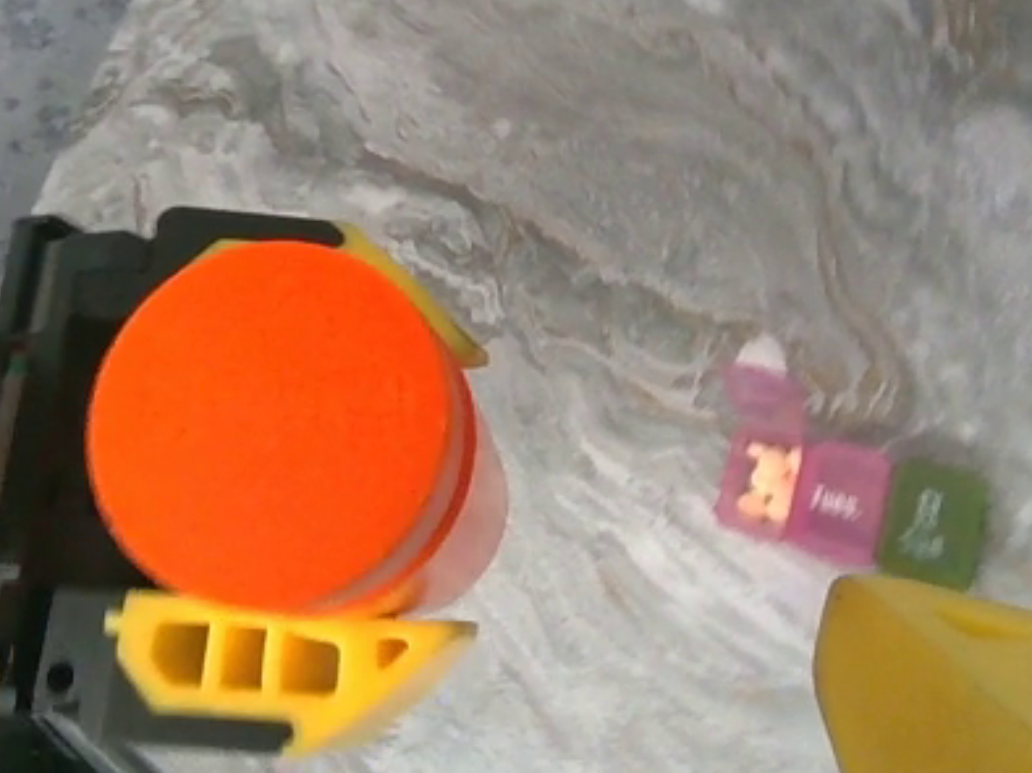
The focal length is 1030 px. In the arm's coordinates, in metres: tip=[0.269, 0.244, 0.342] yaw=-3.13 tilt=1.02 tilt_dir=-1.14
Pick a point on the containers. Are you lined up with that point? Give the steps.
Containers: pixel (847, 509)
Where the gripper would land, going straight down: (947, 700)
Error right in the image ≈ -0.015 m
Error up in the image ≈ 0.061 m
Image right, in the arm's axes = (cos(yaw), sin(yaw)) = (cos(-3.13), sin(-3.13)) = (-1.000, -0.012)
Image up, in the arm's axes = (-sin(yaw), cos(yaw)) = (0.012, -1.000)
Move = error right × image right + error up × image up = -0.015 × (-1.000, -0.012) + 0.061 × (0.012, -1.000) = (0.016, -0.061) m
Goal = tip + move = (0.269, 0.244) + (0.016, -0.061) = (0.285, 0.183) m
Length of the move = √(0.016² + (-0.061)²) = 0.063 m
Lined up (within 0.02 m)? 0.063 ≥ 0.02, so no
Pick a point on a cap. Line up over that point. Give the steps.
Cap: pixel (278, 415)
Where the gripper would land, going straight down: (947, 700)
Error right in the image ≈ -0.031 m
Error up in the image ≈ 0.029 m
Image right, in the arm's axes = (cos(yaw), sin(yaw)) = (cos(-3.13), sin(-3.13)) = (-1.000, -0.012)
Image up, in the arm's axes = (-sin(yaw), cos(yaw)) = (0.012, -1.000)
Move = error right × image right + error up × image up = -0.031 × (-1.000, -0.012) + 0.029 × (0.012, -1.000) = (0.031, -0.029) m
Goal = tip + move = (0.269, 0.244) + (0.031, -0.029) = (0.300, 0.215) m
Length of the move = √(0.031² + (-0.029)²) = 0.042 m
Lined up before moving (within 0.02 m)? 0.042 ≥ 0.02, so no
